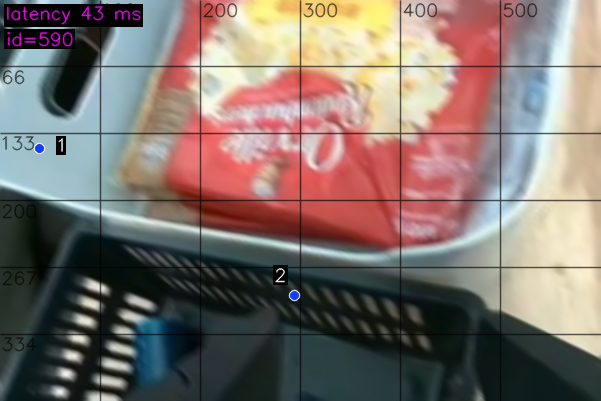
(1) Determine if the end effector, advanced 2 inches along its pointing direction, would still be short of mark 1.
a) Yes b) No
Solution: a)
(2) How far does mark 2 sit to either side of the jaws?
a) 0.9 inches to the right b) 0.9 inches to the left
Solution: b)
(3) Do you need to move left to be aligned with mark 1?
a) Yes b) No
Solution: a)
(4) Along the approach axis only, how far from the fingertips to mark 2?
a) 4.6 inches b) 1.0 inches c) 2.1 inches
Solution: c)
